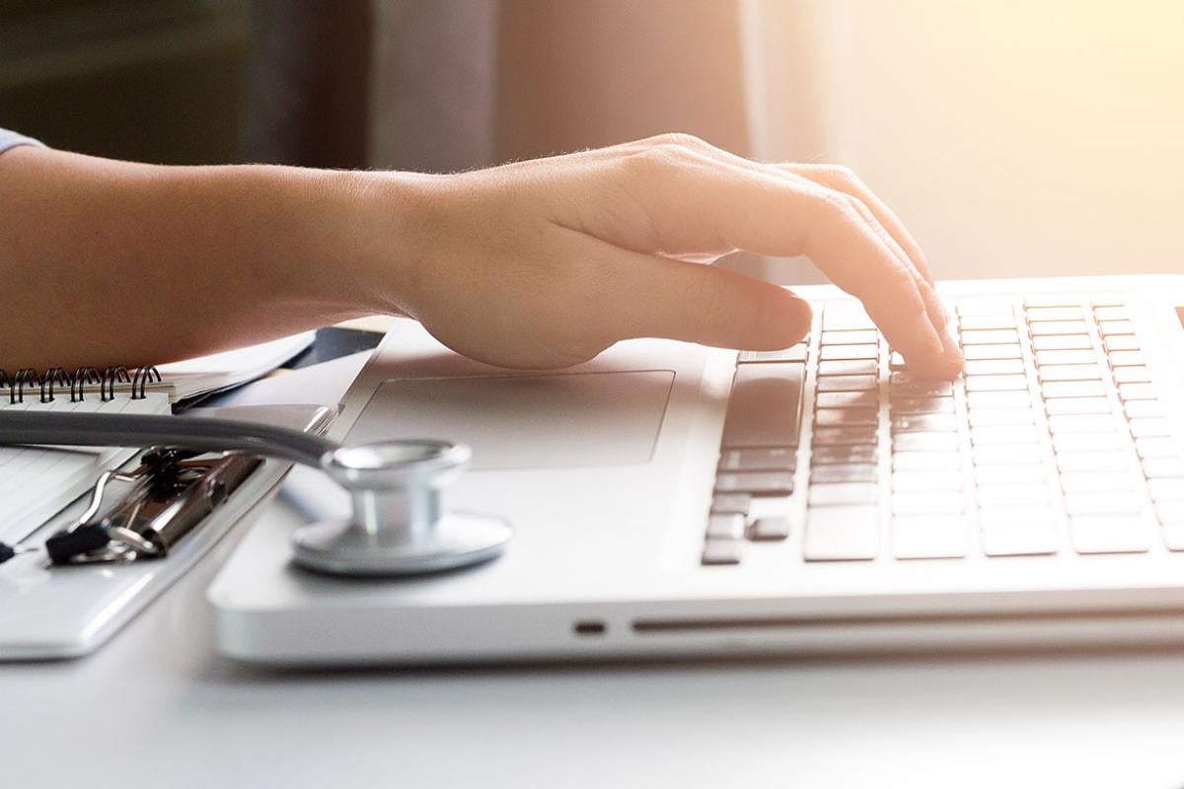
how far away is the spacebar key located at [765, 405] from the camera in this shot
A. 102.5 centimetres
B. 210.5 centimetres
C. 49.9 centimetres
C. 49.9 centimetres
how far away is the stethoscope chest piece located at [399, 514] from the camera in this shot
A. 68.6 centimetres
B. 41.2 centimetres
B. 41.2 centimetres
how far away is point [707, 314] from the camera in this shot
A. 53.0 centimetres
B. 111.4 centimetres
A. 53.0 centimetres
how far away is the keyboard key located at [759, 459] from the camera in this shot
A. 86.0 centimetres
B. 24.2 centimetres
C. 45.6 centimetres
C. 45.6 centimetres
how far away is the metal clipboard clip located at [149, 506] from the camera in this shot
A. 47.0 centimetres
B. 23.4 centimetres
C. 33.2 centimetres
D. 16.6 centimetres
A. 47.0 centimetres
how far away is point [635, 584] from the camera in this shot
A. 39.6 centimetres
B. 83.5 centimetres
A. 39.6 centimetres
